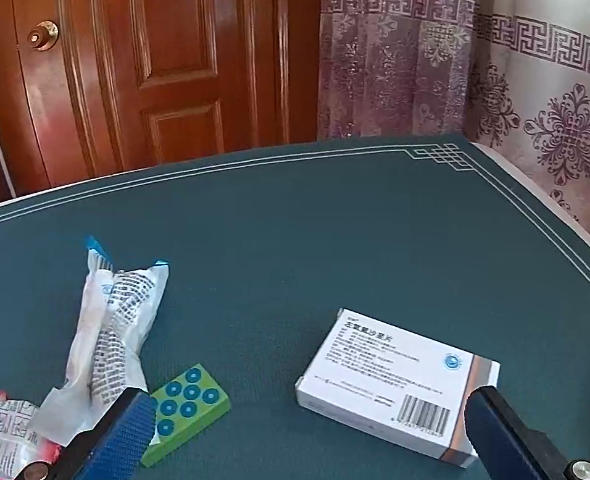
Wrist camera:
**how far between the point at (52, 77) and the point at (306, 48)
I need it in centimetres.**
61.4 centimetres

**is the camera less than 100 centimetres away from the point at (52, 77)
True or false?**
true

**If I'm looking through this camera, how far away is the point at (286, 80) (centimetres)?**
88.2 centimetres

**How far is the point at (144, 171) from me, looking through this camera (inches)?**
16.6 inches

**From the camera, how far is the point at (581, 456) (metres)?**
0.150 metres

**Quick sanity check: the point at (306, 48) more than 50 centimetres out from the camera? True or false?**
true

